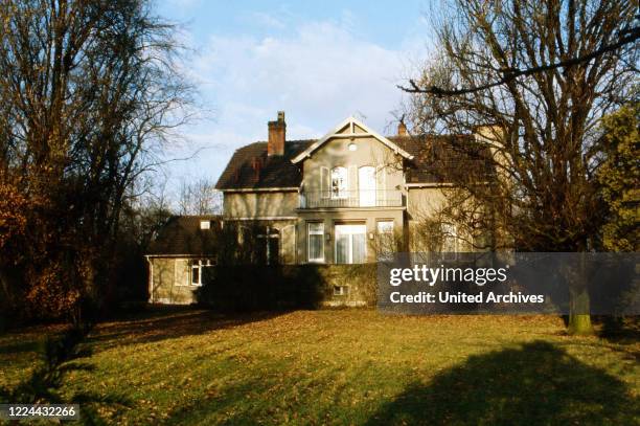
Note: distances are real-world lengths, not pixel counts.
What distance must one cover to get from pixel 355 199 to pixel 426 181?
13.1 feet

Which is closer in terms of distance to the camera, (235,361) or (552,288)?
(235,361)

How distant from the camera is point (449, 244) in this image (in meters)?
26.9

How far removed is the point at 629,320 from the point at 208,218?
28040mm

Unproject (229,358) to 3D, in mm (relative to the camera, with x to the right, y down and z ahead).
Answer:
(-2004, 3221, 13539)

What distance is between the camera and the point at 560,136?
17.2 meters

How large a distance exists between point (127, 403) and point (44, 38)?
849 inches

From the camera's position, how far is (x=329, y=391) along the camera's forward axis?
31.9 ft

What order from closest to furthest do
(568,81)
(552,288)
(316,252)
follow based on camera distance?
(568,81) → (552,288) → (316,252)

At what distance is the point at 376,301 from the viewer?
2838 cm

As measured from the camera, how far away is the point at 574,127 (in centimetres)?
1730

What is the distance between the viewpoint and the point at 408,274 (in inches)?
1060

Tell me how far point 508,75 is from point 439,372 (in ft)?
31.2

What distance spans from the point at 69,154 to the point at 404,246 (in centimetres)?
1497

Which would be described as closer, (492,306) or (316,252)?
(492,306)

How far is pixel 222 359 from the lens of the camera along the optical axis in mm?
13328

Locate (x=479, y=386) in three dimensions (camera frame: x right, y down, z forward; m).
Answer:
(2.64, 2.88, 10.13)

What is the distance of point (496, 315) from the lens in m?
25.0

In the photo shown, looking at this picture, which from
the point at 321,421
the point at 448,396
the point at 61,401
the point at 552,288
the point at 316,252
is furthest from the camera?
the point at 316,252

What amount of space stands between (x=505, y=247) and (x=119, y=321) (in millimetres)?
14786

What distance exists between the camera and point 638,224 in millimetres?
16391

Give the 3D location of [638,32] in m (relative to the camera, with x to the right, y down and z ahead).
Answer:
(1.36, -0.77, 2.61)

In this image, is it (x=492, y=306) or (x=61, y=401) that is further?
(x=492, y=306)
